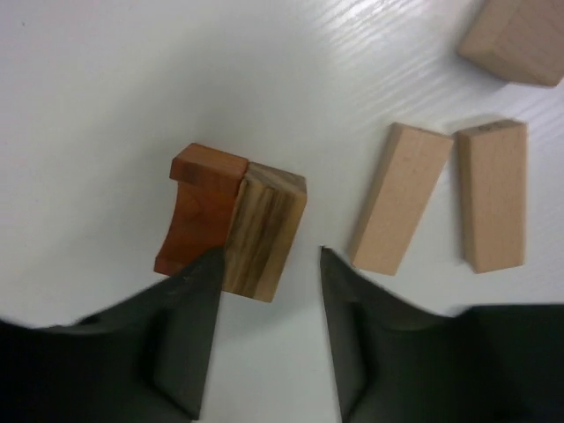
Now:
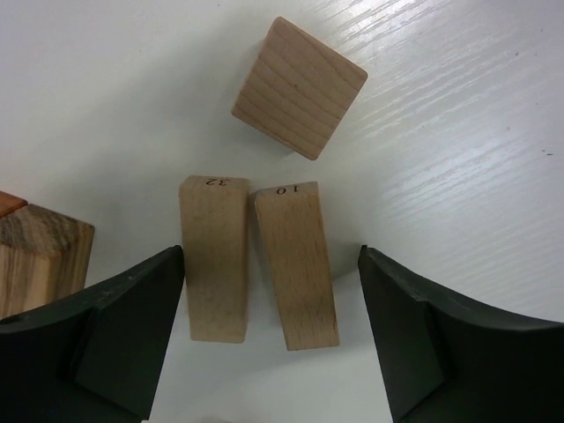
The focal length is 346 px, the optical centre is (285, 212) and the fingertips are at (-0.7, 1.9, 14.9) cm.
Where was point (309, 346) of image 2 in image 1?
[496, 267]
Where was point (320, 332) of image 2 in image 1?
[508, 253]
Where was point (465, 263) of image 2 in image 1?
out of view
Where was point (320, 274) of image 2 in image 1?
[518, 198]
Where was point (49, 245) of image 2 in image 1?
[296, 189]
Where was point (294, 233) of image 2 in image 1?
[501, 162]
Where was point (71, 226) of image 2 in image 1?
[293, 177]
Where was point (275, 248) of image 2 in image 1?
[481, 178]
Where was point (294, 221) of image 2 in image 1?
[503, 152]
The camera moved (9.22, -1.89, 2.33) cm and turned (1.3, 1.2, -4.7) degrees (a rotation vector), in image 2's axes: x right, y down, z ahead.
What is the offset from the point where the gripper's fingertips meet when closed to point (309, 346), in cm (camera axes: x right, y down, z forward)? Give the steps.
Same point in image 1: (496, 267)
Lens distortion: small
Without the rotation = (496, 267) rotated by (-1.3, -1.2, 4.7) degrees = (482, 291)
Disparity in x = 482 - 309 = 173 px
Pixels from centre = 482 - 285 = 197 px
Depth = (focal length * move right - pixels from centre * move ahead) / disparity = (346 * 9.22 - 197 * 2.33) / 173 = (3190.12 - 459.01) / 173 = 2731.11 / 173 = 15.8 cm
Right of the camera = (x - centre x) * depth / focal length = (309 - 285) * 15.8 / 346 = 1.1 cm
Down from the camera = (y - centre y) * depth / focal length = (346 - 212) * 15.8 / 346 = 6.1 cm
Offset = (right, down, depth) - fingertips = (1.1, 6.1, 15.8) - (-0.7, 1.9, 14.9) = (1.8, 4.2, 0.9) cm
Would the fingertips close on that exact spot? no
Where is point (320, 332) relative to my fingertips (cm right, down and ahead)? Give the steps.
Same point in image 1: (508, 253)
Lens distortion: small
Without the rotation = (508, 253) rotated by (-1.3, -1.2, 4.7) degrees = (494, 278)
Disparity in x = 494 - 320 = 174 px
Pixels from centre = 494 - 285 = 209 px
Depth = (focal length * move right - pixels from centre * move ahead) / disparity = (346 * 9.22 - 209 * 2.33) / 174 = (3190.12 - 486.97) / 174 = 2703.15 / 174 = 15.5 cm
Right of the camera = (x - centre x) * depth / focal length = (320 - 285) * 15.5 / 346 = 1.6 cm
Down from the camera = (y - centre y) * depth / focal length = (332 - 212) * 15.5 / 346 = 5.4 cm
Offset = (right, down, depth) - fingertips = (1.6, 5.4, 15.5) - (-0.7, 1.9, 14.9) = (2.3, 3.5, 0.6) cm
Would the fingertips close on that exact spot? no
